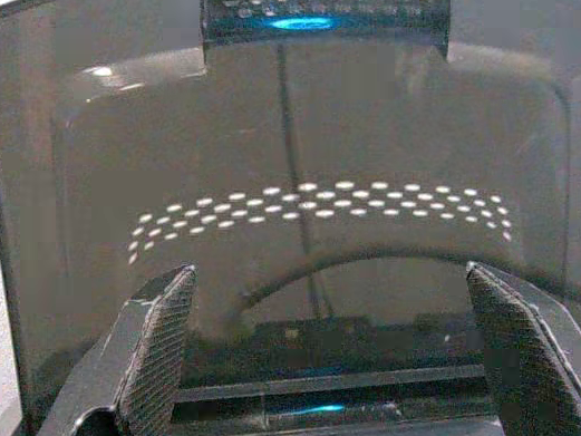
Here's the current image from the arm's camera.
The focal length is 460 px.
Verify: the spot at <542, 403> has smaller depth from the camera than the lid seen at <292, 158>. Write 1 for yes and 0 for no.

1

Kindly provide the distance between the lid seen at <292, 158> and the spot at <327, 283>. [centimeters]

about 9.0 cm

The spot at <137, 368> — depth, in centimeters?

about 7.4 cm

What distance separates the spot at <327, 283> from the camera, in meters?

about 0.314 m

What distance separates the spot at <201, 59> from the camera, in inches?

about 10.3 in

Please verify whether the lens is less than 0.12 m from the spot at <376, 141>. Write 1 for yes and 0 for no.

0

